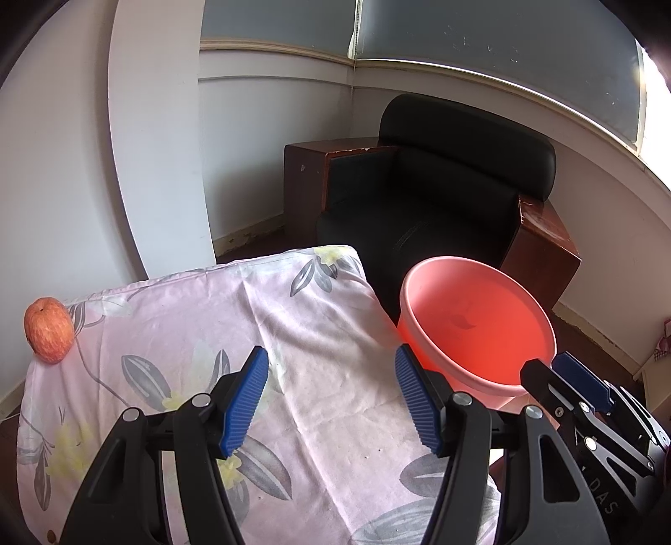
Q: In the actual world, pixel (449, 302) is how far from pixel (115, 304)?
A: 19.9 inches
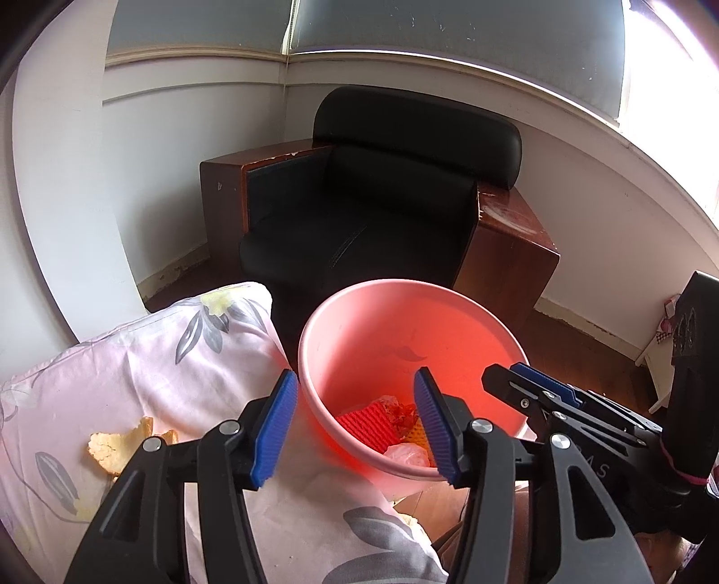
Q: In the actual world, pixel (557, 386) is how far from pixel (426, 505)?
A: 23.7 inches
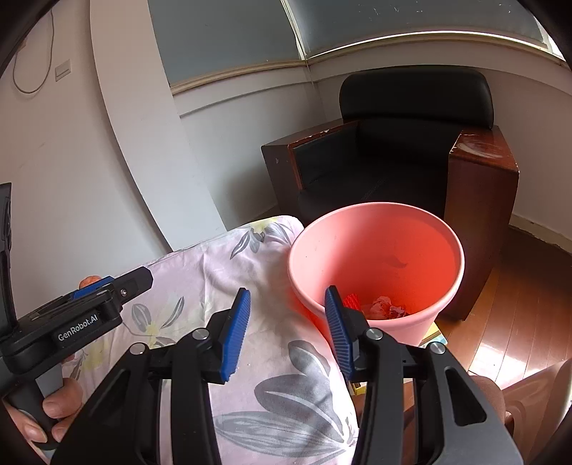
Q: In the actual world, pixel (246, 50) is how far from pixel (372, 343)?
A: 56.9 inches
